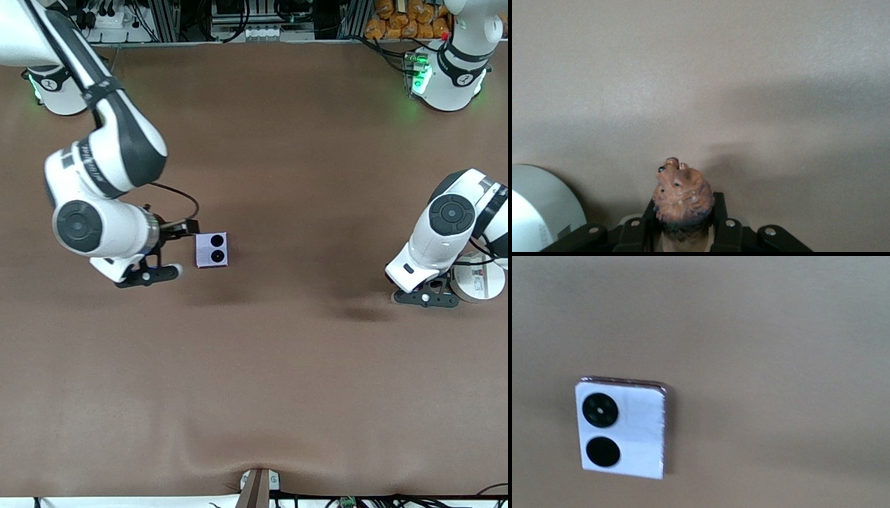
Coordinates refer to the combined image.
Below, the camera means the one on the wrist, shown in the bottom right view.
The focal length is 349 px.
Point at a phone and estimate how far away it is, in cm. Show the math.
Location: (621, 428)
Edge pixels: (577, 426), (665, 429)
Apparent size = √((665 − 577)² + (429 − 426)²) = 88 px
Real size ≈ 7.5 cm
Distance from the camera = focal length × real size ÷ apparent size = 349 × 7.5 ÷ 88 = 29.7 cm
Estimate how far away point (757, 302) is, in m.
0.239
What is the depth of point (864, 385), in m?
0.248
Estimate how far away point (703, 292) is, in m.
0.244
